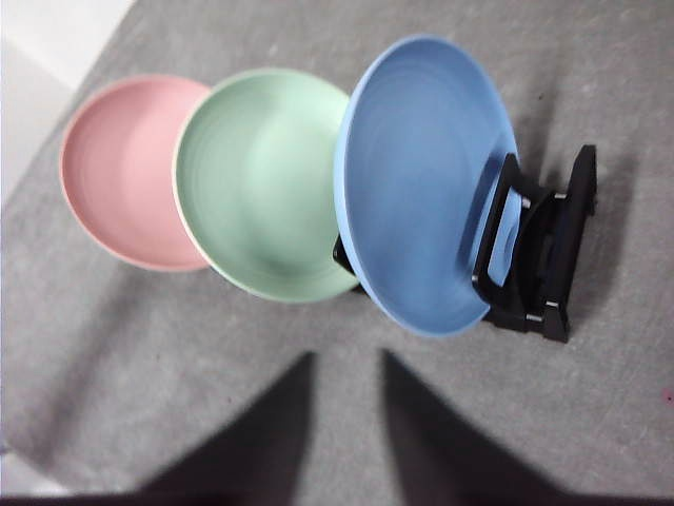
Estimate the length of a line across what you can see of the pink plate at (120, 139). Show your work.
Actual size ~ 18.5 cm
Edges: (133, 263), (135, 78)
Size in pixels = sqrt((135 - 133)**2 + (263 - 78)**2) = 185 px
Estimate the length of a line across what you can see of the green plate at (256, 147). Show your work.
Actual size ~ 18.6 cm
Edges: (256, 71), (268, 298)
Size in pixels = sqrt((268 - 256)**2 + (298 - 71)**2) = 227 px
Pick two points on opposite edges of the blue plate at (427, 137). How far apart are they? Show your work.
Actual size ~ 17.9 cm
Edges: (396, 321), (445, 41)
Size in pixels = sqrt((445 - 396)**2 + (321 - 41)**2) = 284 px
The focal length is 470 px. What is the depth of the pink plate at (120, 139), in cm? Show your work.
Depth = focal length * actual size / size in pixels = 470 * 18.5 / 185 = 47.0 cm
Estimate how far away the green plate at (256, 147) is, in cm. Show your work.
Depth = focal length * actual size / size in pixels = 470 * 18.6 / 227 = 38.5 cm
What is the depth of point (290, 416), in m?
0.093
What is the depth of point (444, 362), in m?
0.378
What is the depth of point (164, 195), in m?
0.487
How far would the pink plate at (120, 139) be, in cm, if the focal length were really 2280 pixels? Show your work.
Depth = focal length * actual size / size in pixels = 2280 * 18.5 / 185 = 228.0 cm
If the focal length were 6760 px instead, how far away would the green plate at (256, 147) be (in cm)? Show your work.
Depth = focal length * actual size / size in pixels = 6760 * 18.6 / 227 = 553.9 cm
